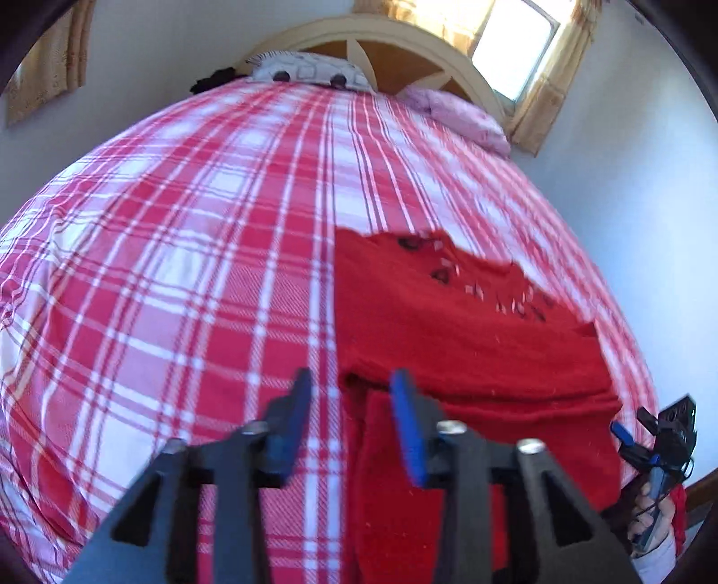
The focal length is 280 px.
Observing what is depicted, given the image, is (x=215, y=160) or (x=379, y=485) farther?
(x=215, y=160)

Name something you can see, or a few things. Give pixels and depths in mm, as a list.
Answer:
- red plaid bed [179, 279]: 200 mm
- red knit sweater [471, 332]: 241 mm

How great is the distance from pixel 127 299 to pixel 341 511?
225 millimetres

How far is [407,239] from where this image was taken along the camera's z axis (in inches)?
12.37

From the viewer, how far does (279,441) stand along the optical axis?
71mm

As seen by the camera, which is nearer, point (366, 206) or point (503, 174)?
point (366, 206)

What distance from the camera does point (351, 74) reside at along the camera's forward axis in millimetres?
967

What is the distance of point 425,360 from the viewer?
0.663 feet

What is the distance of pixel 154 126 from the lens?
0.37 m

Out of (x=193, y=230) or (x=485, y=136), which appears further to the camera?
(x=485, y=136)

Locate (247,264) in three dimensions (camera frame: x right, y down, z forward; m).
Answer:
(-0.092, -0.038, 0.233)

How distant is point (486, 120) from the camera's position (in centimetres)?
114.4

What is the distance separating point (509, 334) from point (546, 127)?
2048 mm

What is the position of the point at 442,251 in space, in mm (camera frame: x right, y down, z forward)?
(110, -66, 314)

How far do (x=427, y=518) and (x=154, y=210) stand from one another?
381 mm

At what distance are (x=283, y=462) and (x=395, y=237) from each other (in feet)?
0.94

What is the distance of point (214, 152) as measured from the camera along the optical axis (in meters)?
0.34

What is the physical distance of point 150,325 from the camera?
0.17m
